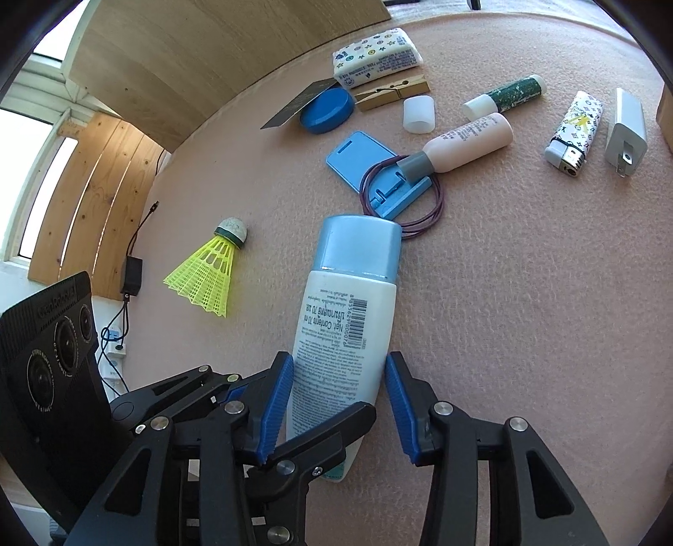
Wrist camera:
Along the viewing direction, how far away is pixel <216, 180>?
About 27.5 centimeters.
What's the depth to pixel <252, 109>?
About 28.0 centimeters.
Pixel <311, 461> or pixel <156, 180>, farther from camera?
Pixel <156, 180>.
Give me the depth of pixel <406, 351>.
About 12.7 centimeters.
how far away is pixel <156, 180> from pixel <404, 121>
About 62.1 centimeters.
